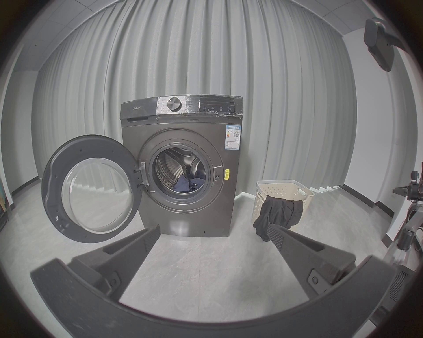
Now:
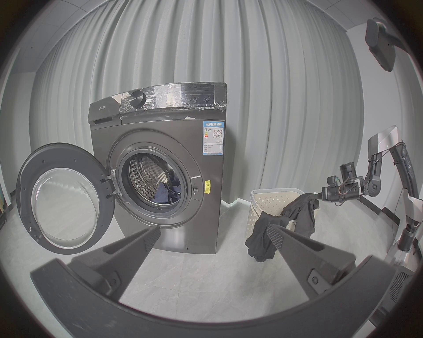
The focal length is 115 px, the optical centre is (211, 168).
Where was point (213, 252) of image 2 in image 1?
[226, 235]
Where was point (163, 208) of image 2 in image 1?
[185, 196]
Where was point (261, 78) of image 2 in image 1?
[263, 86]
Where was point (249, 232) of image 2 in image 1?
[256, 216]
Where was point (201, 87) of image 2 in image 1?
[225, 99]
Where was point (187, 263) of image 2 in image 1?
[203, 246]
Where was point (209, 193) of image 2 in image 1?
[228, 180]
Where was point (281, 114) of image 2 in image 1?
[279, 117]
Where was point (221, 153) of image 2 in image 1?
[238, 148]
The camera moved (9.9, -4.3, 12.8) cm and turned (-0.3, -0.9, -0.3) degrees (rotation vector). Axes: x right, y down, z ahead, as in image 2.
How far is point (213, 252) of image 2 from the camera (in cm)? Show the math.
In image 1: (226, 235)
Lens distortion: too large to triangulate
Estimated depth ≈ 58.0 cm
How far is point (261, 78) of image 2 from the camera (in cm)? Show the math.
In image 1: (263, 86)
Lens distortion: too large to triangulate
Estimated depth ≈ 73.8 cm
